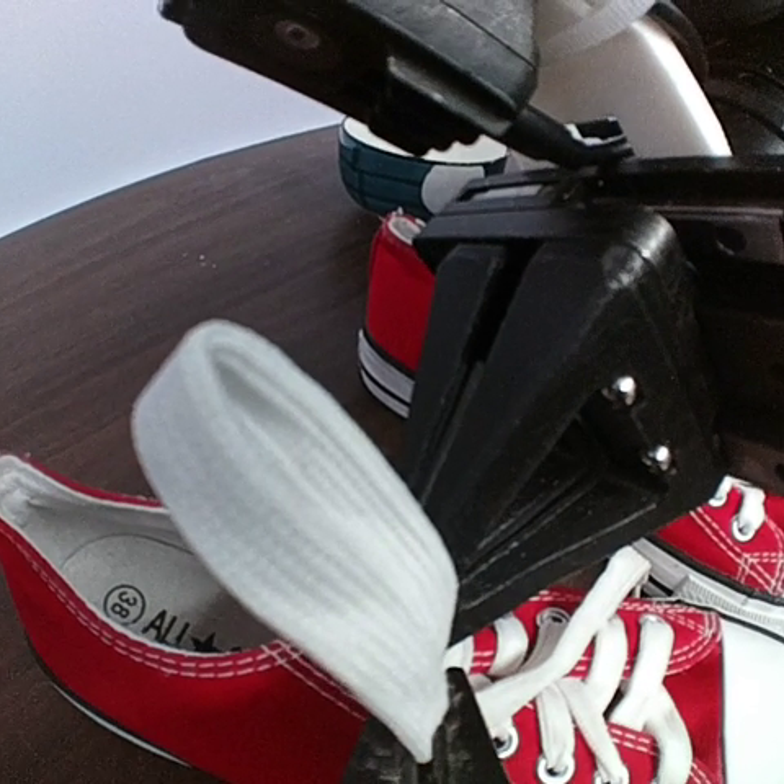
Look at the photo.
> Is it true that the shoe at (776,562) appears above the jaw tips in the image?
Yes.
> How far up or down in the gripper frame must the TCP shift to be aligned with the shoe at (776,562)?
Down by 2.5 centimeters.
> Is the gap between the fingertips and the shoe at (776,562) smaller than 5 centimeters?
No.
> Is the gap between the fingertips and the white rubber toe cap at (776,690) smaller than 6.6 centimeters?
No.
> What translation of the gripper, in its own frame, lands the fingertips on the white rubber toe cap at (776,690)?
Right by 10.1 centimeters / down by 3.6 centimeters / forward by 1.5 centimeters.
